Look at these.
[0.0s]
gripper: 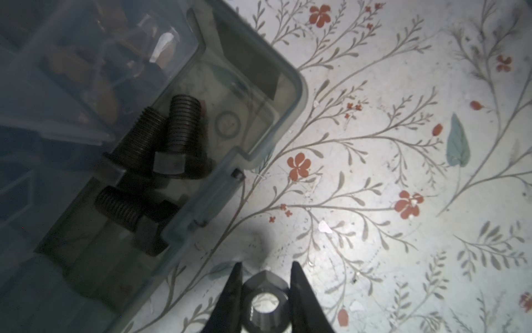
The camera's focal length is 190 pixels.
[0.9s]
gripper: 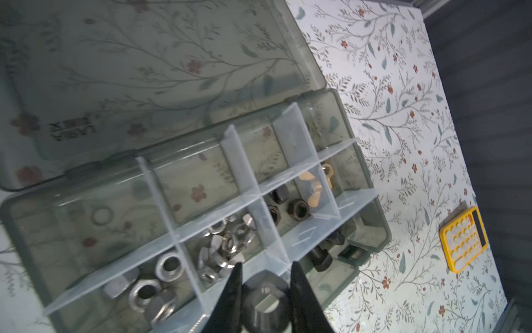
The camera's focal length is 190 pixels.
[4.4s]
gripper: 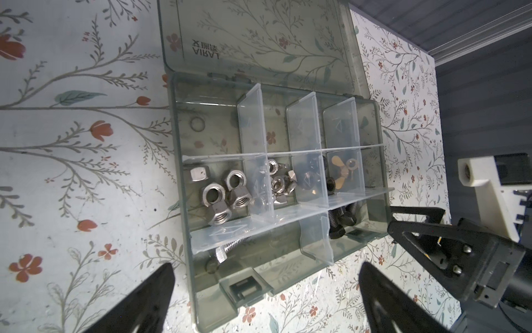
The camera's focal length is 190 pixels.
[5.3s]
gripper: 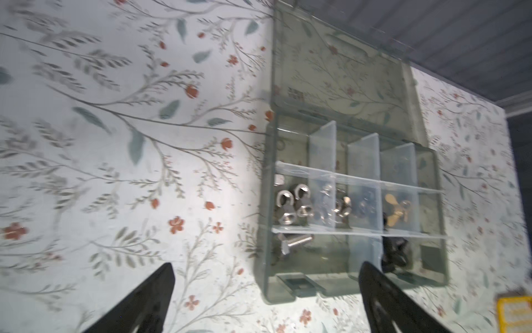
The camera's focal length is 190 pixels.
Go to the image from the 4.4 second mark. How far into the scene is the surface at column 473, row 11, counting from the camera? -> Somewhere near 17.3 in.
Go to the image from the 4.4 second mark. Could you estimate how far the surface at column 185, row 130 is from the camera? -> 7.6 in or so.
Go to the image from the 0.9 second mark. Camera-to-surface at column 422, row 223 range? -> I'd estimate 13.9 in.
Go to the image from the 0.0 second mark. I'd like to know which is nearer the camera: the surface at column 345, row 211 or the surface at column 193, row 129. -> The surface at column 193, row 129, by the look of it.
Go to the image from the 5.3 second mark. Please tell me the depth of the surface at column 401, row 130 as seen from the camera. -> About 14.3 in.
